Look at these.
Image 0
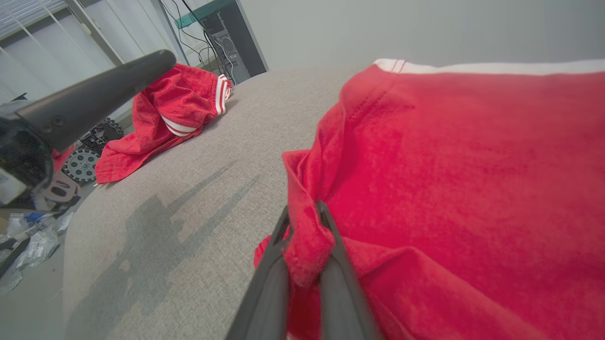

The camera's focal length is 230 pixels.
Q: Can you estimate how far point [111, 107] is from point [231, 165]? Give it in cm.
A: around 11.7 cm
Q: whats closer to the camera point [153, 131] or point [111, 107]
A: point [111, 107]
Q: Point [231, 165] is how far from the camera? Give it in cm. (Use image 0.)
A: around 23.8 cm
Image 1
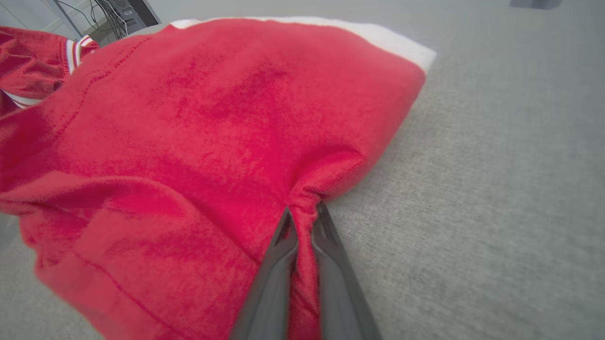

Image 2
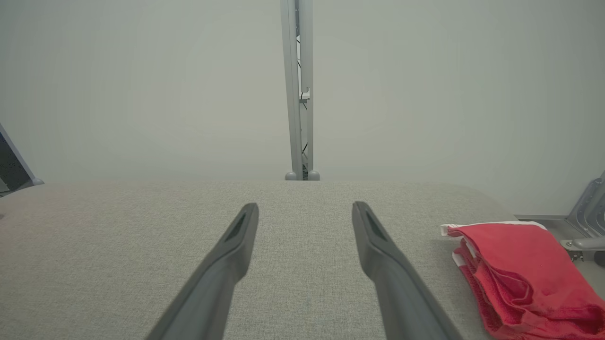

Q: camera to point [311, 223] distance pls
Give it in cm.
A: around 34.8 cm
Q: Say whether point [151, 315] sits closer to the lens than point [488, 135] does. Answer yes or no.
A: yes
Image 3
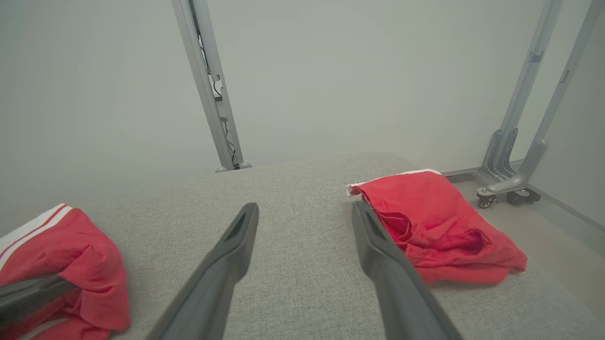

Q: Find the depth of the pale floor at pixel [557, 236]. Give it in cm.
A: around 68.3 cm
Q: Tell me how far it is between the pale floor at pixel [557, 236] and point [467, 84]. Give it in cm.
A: around 55.5 cm
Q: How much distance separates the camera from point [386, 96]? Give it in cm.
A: around 72.5 cm
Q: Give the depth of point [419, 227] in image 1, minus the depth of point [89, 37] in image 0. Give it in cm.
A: -175.0 cm
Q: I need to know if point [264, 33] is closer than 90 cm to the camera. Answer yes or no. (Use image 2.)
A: yes
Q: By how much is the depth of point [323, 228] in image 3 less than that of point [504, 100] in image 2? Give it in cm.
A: 34.2 cm
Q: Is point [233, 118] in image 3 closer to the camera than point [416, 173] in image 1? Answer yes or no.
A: no
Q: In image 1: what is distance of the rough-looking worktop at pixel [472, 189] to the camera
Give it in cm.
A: around 9.6 cm
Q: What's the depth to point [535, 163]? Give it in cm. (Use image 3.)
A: around 75.4 cm
